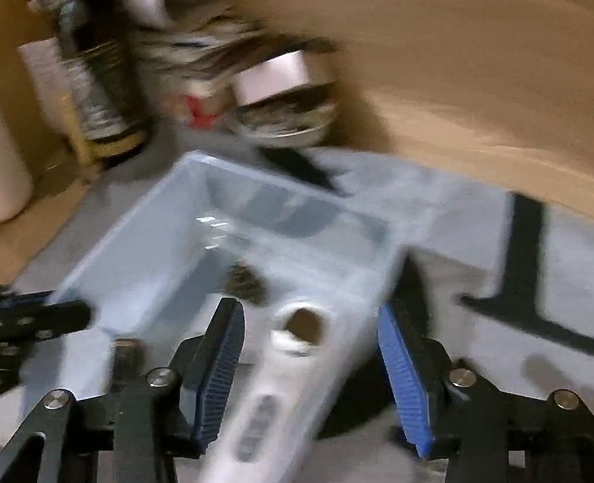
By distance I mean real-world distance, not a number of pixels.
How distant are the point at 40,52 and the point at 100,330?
337mm

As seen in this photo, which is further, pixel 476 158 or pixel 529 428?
pixel 476 158

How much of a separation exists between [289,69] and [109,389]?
0.30 meters

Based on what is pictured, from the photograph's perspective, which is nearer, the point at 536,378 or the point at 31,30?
the point at 536,378

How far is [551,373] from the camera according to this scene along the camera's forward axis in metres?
0.20

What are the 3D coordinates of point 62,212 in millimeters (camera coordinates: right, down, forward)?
(-264, -29, 341)

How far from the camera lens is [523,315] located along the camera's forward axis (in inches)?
9.14

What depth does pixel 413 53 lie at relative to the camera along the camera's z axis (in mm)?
300

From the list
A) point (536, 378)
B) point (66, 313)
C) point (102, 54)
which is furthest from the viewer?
point (102, 54)

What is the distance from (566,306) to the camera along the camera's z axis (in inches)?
9.07

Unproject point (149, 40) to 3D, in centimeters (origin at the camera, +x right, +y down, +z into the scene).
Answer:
(-15.1, -20.0, 30.1)

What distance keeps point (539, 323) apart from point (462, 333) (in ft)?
0.23

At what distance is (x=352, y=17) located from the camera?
0.988 feet

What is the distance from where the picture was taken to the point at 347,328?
238 mm

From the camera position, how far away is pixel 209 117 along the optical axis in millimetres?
345

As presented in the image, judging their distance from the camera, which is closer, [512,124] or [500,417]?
[500,417]

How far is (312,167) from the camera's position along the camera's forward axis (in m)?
0.34

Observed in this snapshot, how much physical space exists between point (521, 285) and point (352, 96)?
0.845 feet

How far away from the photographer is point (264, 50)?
11.87 inches

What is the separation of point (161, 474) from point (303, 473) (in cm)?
15.9

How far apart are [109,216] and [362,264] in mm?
242

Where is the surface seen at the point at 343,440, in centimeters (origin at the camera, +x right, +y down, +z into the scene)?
(2.7, 11.9, 19.0)

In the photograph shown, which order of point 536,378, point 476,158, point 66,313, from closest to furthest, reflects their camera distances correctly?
point 66,313
point 536,378
point 476,158
